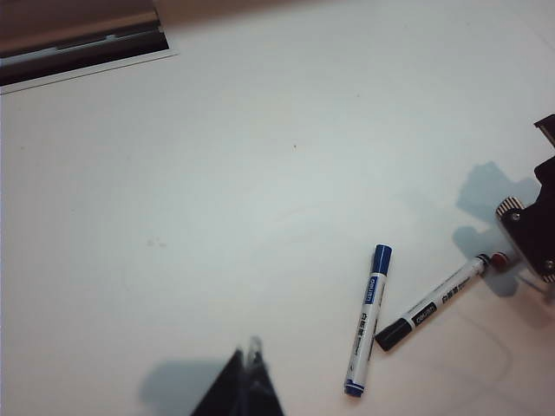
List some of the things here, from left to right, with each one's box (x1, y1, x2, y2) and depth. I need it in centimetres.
1. blue whiteboard marker: [344, 244, 392, 397], 33.8 cm
2. black whiteboard marker: [375, 254, 490, 351], 35.8 cm

